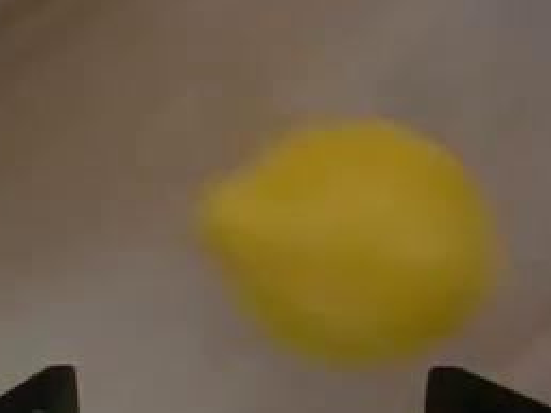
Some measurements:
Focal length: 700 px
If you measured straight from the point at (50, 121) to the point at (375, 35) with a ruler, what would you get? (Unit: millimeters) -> 66 mm
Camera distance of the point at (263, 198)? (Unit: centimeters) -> 14.8 cm
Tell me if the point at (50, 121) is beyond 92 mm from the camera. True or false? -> true
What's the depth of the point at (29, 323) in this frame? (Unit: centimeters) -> 13.7 cm
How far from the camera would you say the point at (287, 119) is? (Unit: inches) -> 5.7 in
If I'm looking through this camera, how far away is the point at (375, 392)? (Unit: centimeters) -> 17.5 cm
